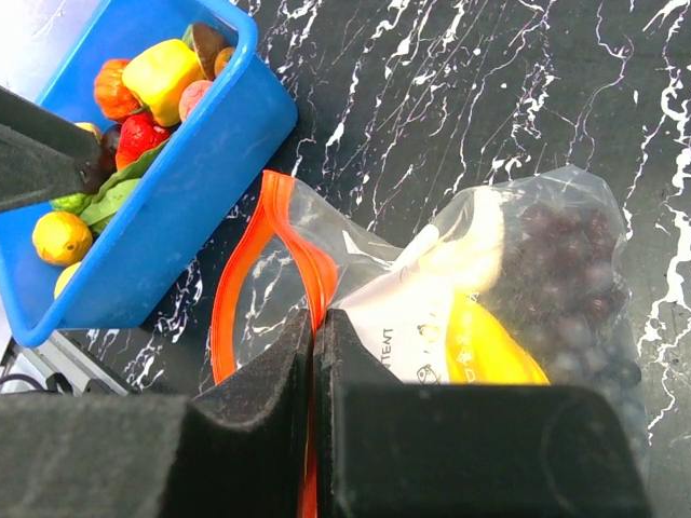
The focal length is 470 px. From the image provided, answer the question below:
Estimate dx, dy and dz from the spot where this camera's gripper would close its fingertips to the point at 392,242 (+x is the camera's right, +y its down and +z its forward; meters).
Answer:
(0.051, -0.034, 0.272)

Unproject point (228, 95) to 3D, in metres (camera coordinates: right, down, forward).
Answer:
(-0.105, -0.147, 0.421)

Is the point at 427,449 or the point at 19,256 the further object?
the point at 19,256

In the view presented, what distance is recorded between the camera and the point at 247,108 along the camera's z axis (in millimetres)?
449

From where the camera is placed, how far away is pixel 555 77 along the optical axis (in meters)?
0.385

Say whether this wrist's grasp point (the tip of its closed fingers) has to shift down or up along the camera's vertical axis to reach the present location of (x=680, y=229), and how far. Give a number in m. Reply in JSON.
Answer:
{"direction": "up", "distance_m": 0.039}

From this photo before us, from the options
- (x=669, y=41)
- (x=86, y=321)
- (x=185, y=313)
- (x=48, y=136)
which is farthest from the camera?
(x=185, y=313)

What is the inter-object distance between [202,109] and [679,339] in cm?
39.9

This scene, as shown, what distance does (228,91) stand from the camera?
41.5 centimetres

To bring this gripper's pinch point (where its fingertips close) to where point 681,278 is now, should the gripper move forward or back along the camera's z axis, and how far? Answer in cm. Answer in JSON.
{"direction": "forward", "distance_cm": 15.5}

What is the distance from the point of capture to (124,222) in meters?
0.428

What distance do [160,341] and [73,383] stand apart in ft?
0.552

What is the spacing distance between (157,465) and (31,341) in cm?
51.2

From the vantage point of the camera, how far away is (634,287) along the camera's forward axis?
0.317 metres

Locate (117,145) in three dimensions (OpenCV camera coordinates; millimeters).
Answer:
(-289, -144, 589)

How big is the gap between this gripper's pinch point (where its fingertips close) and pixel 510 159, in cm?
29.5

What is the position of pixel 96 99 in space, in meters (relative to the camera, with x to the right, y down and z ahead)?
(-0.304, -0.194, 0.567)

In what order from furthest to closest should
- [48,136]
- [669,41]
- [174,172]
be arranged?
1. [174,172]
2. [669,41]
3. [48,136]

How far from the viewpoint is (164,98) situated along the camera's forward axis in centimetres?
52.8

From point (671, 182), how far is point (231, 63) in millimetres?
353

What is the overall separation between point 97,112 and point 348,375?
2.169 ft

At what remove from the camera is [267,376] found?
0.091 metres

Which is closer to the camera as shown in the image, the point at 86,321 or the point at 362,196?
the point at 362,196

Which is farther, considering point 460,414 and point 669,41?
point 669,41

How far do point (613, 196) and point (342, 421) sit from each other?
14.19 inches

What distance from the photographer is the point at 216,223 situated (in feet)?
1.739

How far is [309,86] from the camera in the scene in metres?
0.528
